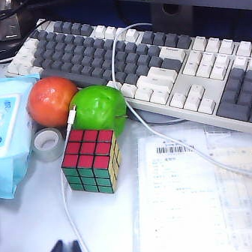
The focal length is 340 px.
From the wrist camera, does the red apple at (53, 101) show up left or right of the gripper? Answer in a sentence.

With respect to the fingers, the red apple at (53, 101) is located on the left.

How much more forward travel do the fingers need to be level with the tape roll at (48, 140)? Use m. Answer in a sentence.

In the gripper's forward direction, the gap from the tips to the tape roll at (48, 140) measures 0.340 m.

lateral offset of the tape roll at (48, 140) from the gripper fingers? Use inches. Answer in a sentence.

The left/right gap between the gripper fingers and the tape roll at (48, 140) measures 2.8 in left.

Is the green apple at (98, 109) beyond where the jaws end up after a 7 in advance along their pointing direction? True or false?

true

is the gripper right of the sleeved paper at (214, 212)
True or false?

false

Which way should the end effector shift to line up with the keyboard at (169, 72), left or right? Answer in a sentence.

Relative to the end effector, the keyboard at (169, 72) falls on the right.

